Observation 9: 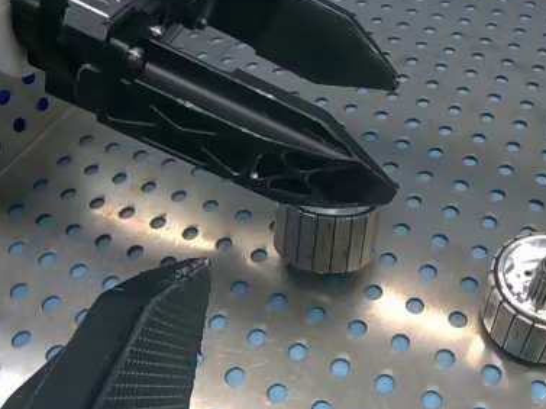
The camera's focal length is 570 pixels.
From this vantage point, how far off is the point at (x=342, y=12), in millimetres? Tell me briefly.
Depth: 208mm.
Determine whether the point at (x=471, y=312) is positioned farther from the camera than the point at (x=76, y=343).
Yes.
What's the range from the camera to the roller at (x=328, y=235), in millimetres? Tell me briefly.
192mm, roughly.
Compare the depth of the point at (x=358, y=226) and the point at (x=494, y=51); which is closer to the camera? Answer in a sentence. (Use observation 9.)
The point at (x=358, y=226) sits closer.
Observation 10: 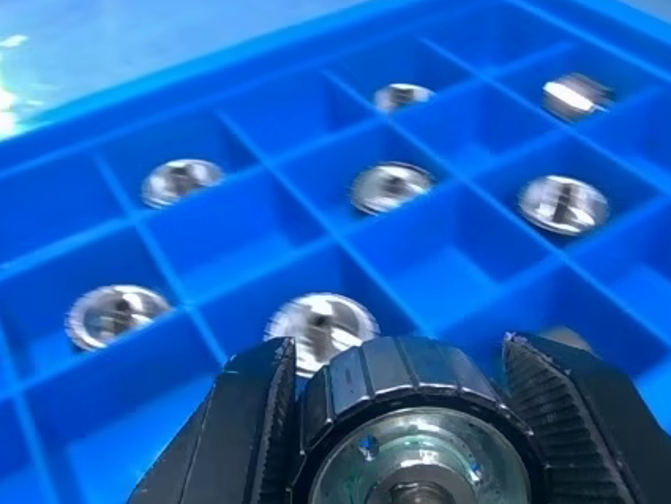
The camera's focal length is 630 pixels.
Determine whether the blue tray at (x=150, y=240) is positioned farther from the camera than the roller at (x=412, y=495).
Yes.
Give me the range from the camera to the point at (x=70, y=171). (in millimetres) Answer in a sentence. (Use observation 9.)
It's about 269mm away.
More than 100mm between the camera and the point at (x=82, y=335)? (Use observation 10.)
Yes.
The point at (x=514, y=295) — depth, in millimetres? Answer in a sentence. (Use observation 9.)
It's about 176mm away.
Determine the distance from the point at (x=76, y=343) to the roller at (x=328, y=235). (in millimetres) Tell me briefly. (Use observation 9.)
approx 126mm
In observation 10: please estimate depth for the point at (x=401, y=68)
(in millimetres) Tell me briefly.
308mm.
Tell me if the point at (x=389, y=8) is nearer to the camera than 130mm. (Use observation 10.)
No.
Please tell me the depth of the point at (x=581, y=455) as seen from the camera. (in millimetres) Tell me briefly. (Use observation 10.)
Depth: 70mm.
